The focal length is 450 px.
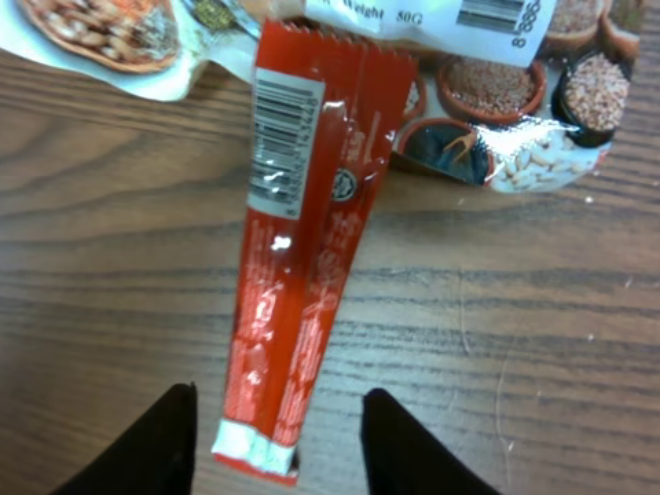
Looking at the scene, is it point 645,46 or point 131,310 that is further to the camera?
point 131,310

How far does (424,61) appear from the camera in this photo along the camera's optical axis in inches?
3.96

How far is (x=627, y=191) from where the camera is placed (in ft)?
0.420

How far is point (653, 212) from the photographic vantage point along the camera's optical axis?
0.423 ft

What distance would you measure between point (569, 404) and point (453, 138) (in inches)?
3.82

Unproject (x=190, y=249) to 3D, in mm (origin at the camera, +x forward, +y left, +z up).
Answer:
(150, 48, -1)

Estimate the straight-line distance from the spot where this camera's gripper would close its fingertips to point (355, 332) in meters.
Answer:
0.060

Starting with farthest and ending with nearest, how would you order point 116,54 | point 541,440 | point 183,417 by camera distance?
1. point 541,440
2. point 116,54
3. point 183,417

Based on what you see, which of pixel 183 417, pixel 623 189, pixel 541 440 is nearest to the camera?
pixel 183 417

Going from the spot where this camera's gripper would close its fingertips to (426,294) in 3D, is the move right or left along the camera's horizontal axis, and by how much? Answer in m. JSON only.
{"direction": "right", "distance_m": 0.040}

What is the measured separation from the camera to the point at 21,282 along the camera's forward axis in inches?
6.41

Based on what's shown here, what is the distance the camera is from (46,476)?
191 mm

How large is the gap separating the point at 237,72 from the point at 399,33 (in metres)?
0.038

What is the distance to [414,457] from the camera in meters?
0.065

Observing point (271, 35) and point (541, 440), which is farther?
point (541, 440)

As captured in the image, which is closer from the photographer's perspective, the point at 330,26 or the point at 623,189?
the point at 330,26

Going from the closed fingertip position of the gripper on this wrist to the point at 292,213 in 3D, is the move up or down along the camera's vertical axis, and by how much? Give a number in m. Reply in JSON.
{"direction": "up", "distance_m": 0.043}

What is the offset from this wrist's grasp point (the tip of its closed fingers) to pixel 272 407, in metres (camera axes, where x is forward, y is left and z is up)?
(0.052, 0.009, -0.019)

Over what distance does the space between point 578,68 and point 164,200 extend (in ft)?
0.394

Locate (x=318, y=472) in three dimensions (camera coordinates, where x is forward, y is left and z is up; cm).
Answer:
(16.9, 0.5, -8.5)

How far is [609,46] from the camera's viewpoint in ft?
0.332

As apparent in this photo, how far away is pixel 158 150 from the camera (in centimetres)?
14.1

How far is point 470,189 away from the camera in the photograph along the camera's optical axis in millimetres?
133

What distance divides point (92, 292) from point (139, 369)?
3.5 cm

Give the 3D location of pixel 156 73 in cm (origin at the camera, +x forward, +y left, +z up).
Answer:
(11.0, 4.5, 4.5)

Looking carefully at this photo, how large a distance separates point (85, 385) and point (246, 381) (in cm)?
7.9

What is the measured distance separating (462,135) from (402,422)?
0.067 m
